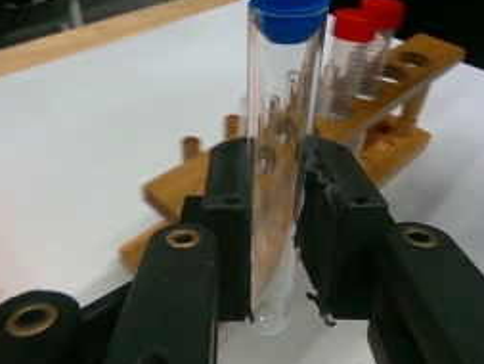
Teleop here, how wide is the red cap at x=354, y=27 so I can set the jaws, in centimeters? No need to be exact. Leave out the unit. 2
